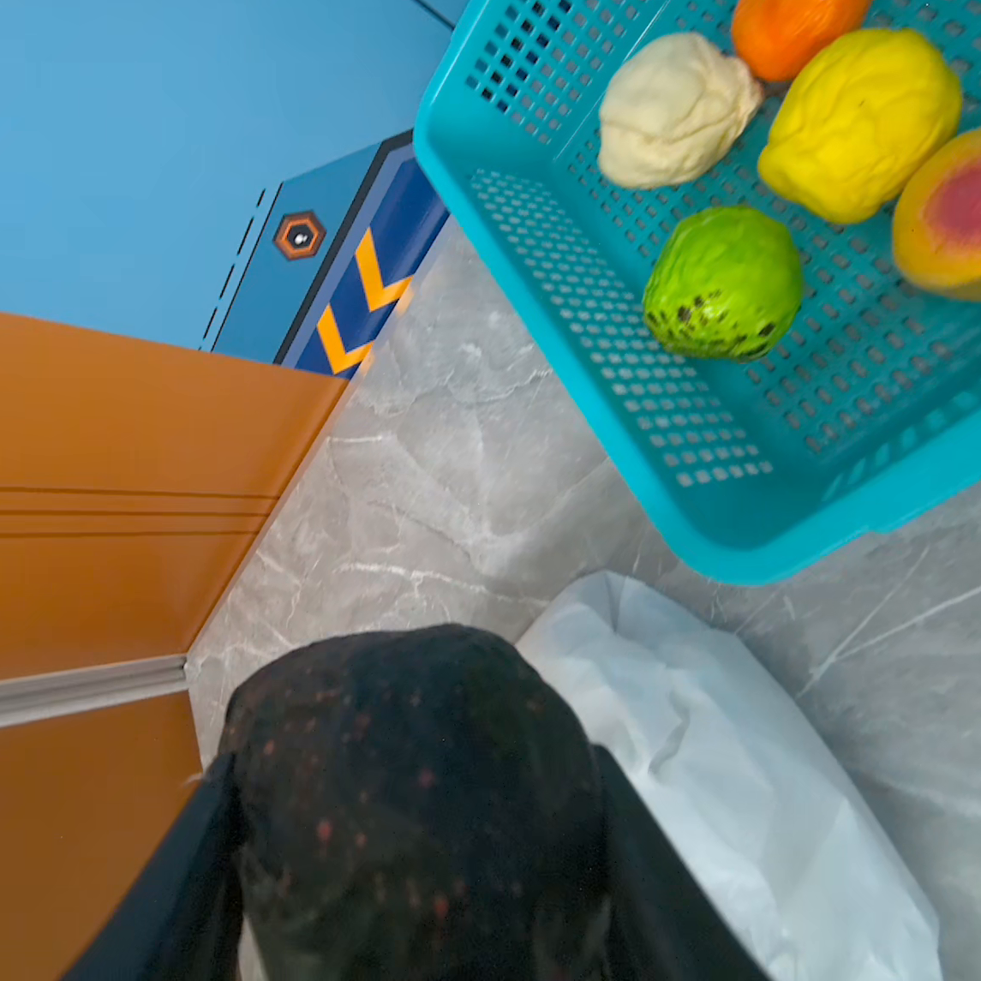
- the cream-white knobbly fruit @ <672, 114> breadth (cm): 7.4
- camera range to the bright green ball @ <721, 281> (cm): 27.5
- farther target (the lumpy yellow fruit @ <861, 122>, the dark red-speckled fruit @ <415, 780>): lumpy yellow fruit
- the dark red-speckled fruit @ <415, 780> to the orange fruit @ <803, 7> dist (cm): 37.1
